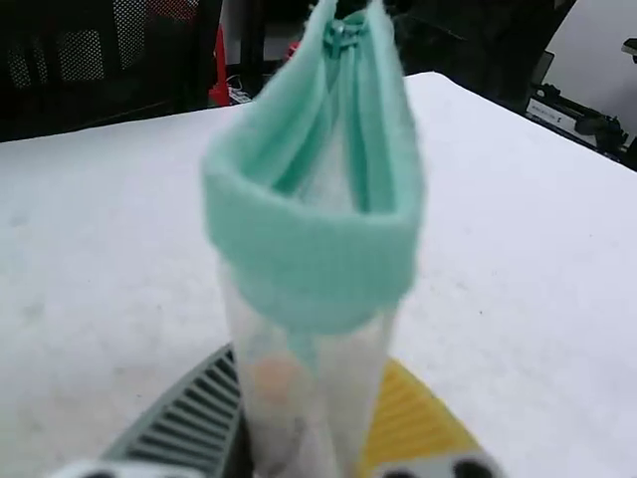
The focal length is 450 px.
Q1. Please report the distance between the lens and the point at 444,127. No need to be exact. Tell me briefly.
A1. Looks like 539 mm.

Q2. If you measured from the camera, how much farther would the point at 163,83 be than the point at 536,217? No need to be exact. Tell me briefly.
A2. Around 220 mm, I think.

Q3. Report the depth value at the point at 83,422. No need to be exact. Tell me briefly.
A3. Roughly 237 mm.

